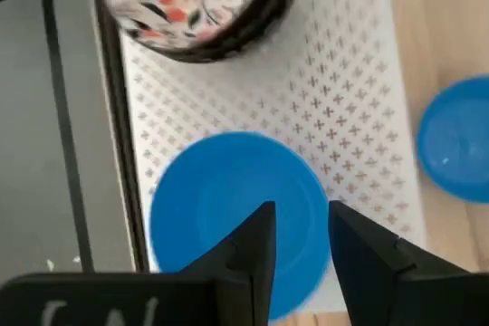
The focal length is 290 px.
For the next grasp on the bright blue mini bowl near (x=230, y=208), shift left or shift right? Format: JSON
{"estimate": "left"}

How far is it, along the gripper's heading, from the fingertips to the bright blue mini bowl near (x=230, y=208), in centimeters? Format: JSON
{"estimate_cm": 10.6}

